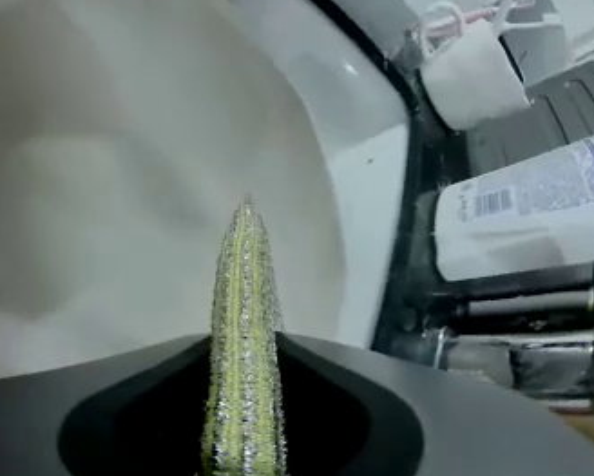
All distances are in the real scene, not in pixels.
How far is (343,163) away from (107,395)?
0.27 m

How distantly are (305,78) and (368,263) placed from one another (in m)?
0.18

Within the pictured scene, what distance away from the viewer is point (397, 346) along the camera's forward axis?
0.15 metres

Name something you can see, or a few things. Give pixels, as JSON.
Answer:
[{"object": "flat green glittery scrubber", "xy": [239, 355]}]

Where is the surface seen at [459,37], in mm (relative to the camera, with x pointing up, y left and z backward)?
(193, -172, -216)

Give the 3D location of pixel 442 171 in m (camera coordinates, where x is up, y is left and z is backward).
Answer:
(0.058, -0.135, -0.237)

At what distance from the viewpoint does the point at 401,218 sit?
194 mm

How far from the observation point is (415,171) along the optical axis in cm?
20.8

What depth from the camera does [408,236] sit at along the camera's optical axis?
181 millimetres

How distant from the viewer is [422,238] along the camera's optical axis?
18.8 centimetres

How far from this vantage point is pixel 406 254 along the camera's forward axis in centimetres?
17.5

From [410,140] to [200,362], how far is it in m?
0.23

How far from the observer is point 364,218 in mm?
221

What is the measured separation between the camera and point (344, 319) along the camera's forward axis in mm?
177

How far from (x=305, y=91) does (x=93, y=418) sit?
28.0 centimetres

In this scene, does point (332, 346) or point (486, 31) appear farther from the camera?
point (486, 31)

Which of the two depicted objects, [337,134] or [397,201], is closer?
[397,201]
